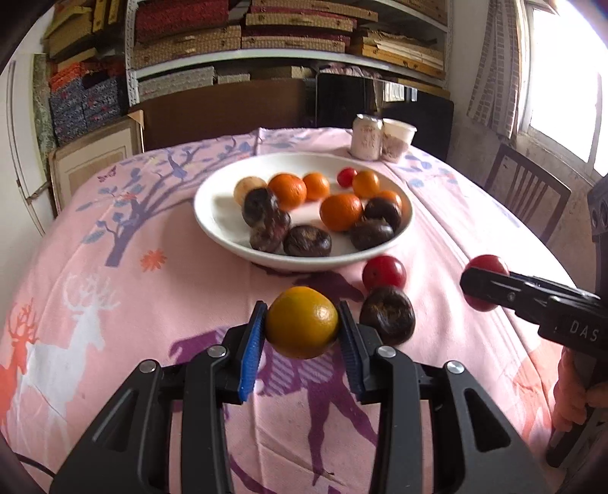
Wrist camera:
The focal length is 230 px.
[request] The yellow fruit at (303, 318) stays put while the white bowl at (216, 209) is moved to it. Is that move closer to the camera or farther from the camera?
A) closer B) farther
[reply] A
[request] The yellow fruit at (303, 318) narrower than 7cm?
A) Yes B) No
[reply] A
[request] Does the yellow fruit at (303, 318) have to move farther from or closer to the camera to get to the dark purple fruit at (379, 208)?
A) farther B) closer
[reply] A
[request] Pick the white bowl at (216, 209) as your reference: is the dark purple fruit at (379, 208) to the left or to the right in the frame?
A) right B) left
[reply] A
[request] To put the yellow fruit at (303, 318) at the dark purple fruit at (379, 208), which way in the frame must it move? Choose up or down.
A) down B) up
[reply] B
[request] Vertical direction only, in the image: which way is the white bowl at (216, 209) from the yellow fruit at (303, 318), up or down?
A) up B) down
[reply] A
